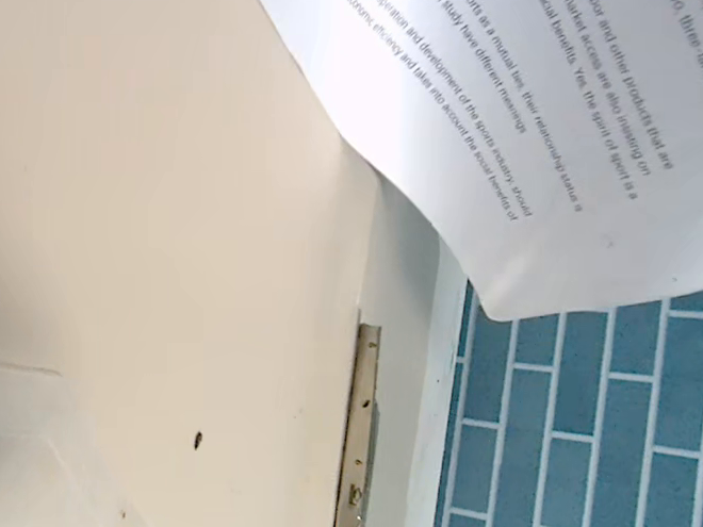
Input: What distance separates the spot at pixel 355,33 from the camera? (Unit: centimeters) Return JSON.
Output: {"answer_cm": 24.5}
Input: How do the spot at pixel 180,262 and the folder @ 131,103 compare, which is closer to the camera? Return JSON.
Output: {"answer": "folder @ 131,103"}
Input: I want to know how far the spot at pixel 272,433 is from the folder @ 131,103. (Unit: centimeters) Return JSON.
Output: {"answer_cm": 13.7}
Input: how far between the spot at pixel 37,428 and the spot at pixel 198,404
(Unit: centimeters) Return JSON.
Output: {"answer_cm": 7.1}
